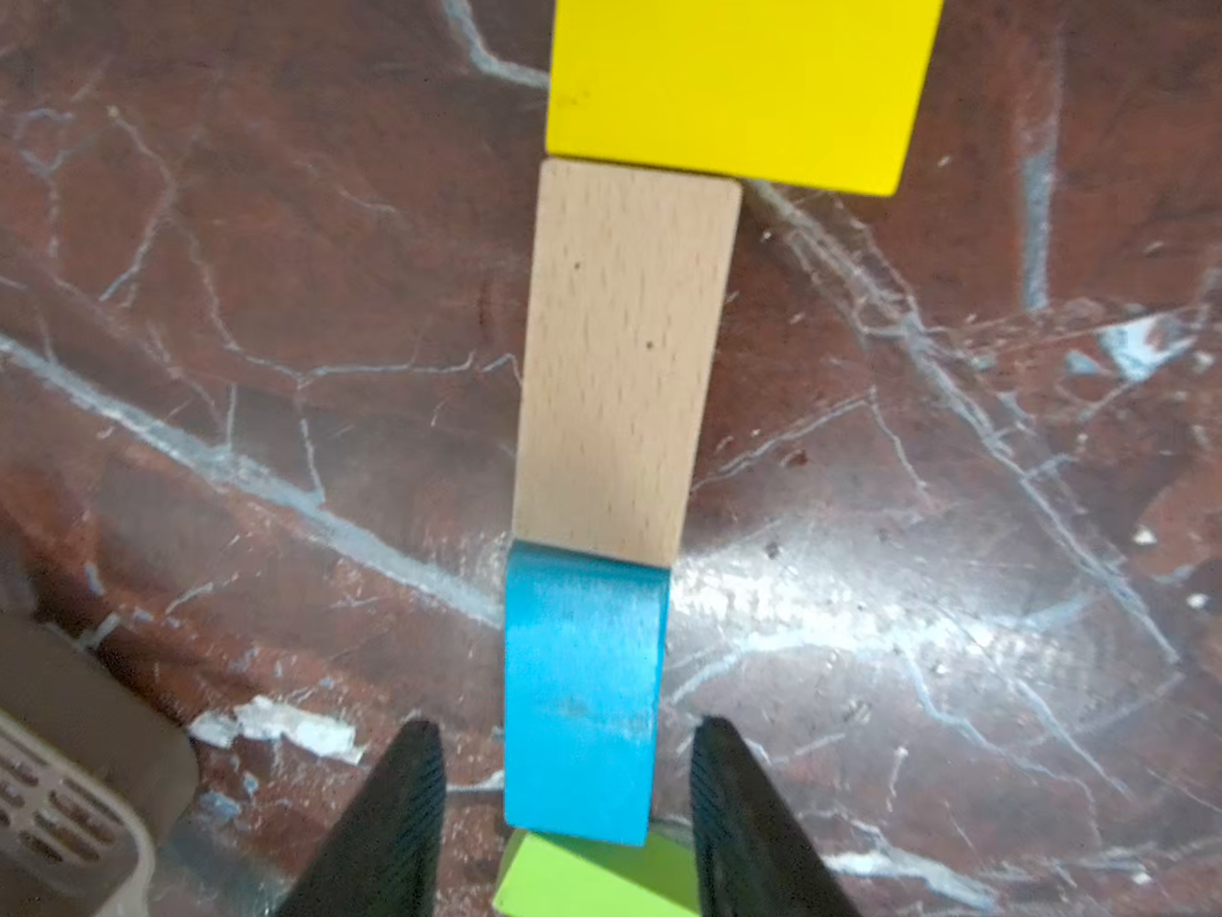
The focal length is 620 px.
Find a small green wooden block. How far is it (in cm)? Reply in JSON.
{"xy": [603, 896], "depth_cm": 13.3}
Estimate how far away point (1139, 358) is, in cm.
9.9
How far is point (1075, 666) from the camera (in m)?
0.12
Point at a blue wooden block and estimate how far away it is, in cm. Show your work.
Location: (585, 613)
Endpoints: (506, 687), (658, 699)
Apparent span = √((658 − 506)² + (699 − 687)²) = 152 px
Actual span ≈ 2.9 cm
Distance from the camera = focal length × actual span / apparent span = 620 × 2.9 / 152 = 11.8 cm
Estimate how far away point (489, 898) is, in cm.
15.6
